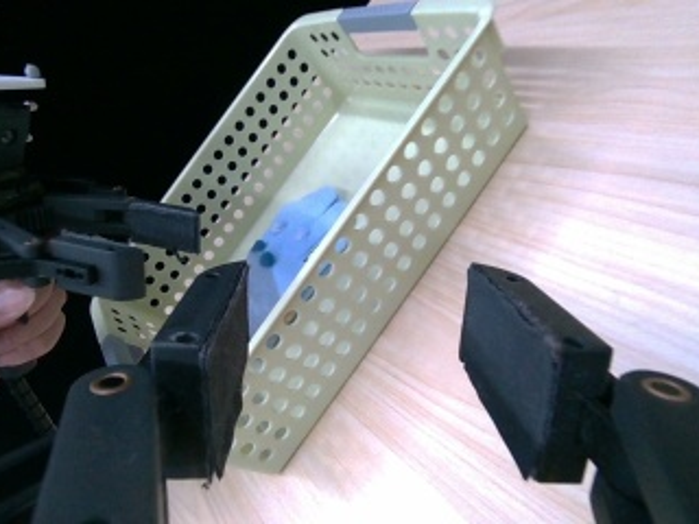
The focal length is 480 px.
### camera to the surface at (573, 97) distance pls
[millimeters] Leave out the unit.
293

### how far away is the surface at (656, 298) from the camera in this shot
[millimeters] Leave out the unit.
215

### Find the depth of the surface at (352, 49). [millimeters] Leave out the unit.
365

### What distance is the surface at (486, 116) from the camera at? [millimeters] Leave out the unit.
276

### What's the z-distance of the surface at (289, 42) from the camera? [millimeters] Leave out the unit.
391

